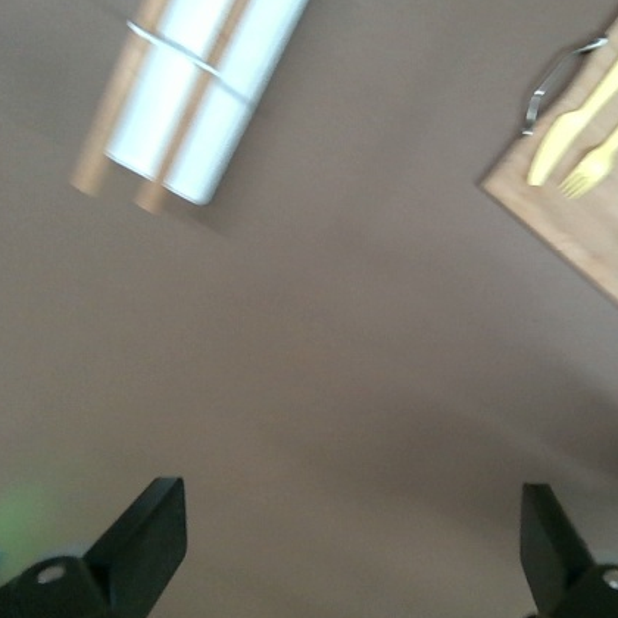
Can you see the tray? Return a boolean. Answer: true
